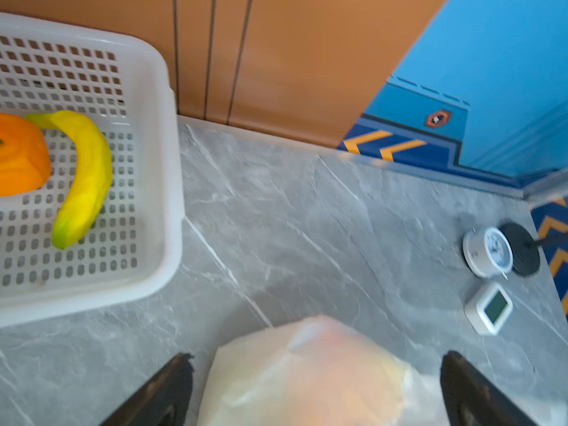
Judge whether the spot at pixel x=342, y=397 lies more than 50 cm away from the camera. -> No.
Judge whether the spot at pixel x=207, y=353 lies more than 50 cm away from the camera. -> No.
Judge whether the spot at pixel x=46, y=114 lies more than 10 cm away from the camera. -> Yes.
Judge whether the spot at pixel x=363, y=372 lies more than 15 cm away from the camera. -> Yes.
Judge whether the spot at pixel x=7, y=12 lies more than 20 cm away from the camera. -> Yes.
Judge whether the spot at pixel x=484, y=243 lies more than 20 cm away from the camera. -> Yes.
